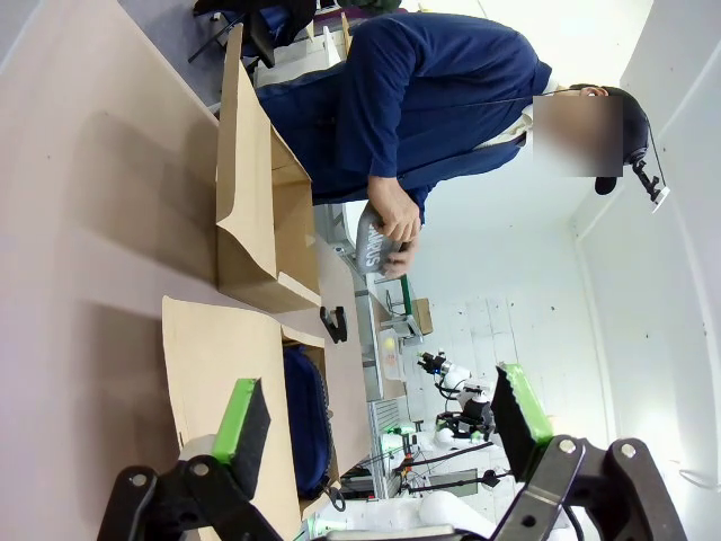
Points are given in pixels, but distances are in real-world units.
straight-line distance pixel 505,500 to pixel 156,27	4.24m
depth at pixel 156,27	1.60m
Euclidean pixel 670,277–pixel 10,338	3.18m
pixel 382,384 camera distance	2.11m
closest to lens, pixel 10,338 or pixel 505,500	pixel 10,338
